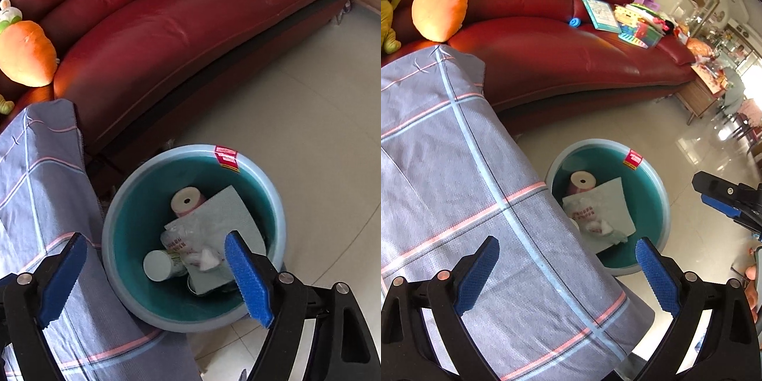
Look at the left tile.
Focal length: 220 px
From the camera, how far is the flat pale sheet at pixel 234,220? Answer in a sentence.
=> The camera is separated from the flat pale sheet at pixel 234,220 by 0.317 m.
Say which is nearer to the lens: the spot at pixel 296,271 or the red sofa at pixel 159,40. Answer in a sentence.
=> Weighing the spot at pixel 296,271 against the red sofa at pixel 159,40 for camera distance, the nearer is the red sofa at pixel 159,40.
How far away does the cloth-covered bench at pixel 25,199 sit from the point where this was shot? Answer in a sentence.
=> The distance between the lens and the cloth-covered bench at pixel 25,199 is 0.273 m.
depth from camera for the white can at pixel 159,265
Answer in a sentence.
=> From the viewpoint of this photo, the white can at pixel 159,265 is 0.317 m away.
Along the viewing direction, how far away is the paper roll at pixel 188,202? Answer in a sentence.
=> The paper roll at pixel 188,202 has a depth from the camera of 0.358 m.
